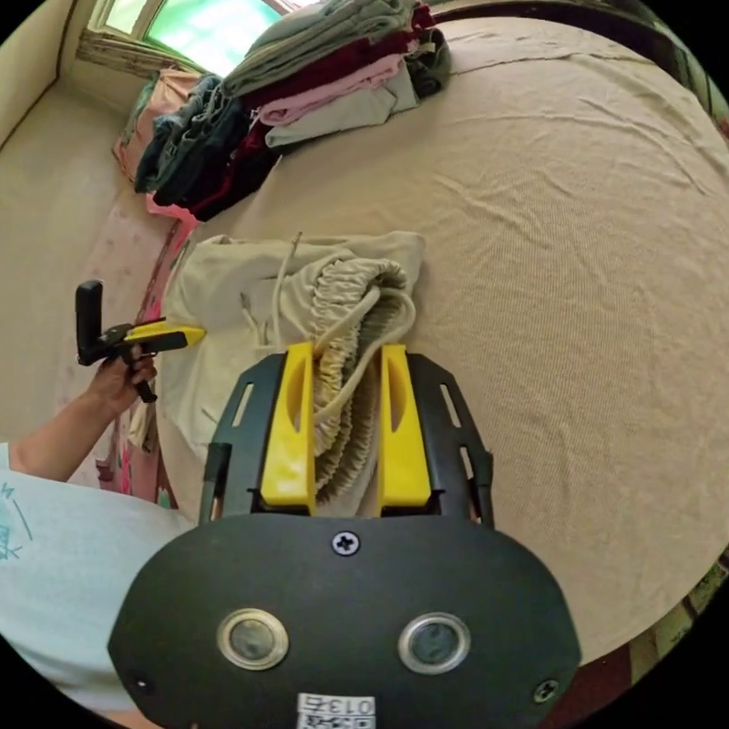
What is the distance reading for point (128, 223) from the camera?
1.35 meters

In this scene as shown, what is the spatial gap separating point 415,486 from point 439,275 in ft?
0.56

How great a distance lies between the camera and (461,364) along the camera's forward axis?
171 mm

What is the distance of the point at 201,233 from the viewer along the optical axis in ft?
1.98

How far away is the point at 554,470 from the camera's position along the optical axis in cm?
12.5

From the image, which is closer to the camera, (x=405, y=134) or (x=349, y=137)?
(x=405, y=134)

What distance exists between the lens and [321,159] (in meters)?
0.34

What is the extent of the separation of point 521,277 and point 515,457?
4.80 inches

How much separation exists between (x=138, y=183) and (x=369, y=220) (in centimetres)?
69.8

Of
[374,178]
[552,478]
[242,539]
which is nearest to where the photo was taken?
[242,539]

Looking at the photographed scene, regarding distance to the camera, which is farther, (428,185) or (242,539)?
(428,185)

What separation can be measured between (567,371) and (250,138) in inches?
26.59

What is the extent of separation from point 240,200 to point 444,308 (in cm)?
59.0

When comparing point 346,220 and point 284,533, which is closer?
point 284,533

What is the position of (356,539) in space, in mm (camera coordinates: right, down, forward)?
(-1, 38, 48)

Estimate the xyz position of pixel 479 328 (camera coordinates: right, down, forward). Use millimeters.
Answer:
(81, -24, 169)

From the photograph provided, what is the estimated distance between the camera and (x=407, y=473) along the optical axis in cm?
6.9

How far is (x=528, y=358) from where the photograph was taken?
148 millimetres

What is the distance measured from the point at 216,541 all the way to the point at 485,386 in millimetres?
164

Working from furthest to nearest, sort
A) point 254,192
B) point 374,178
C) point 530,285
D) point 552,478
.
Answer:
point 254,192
point 374,178
point 530,285
point 552,478

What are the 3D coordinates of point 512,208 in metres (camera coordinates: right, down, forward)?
(0.126, -0.125, 0.167)

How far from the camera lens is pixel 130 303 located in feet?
5.28

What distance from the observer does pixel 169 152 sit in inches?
12.83
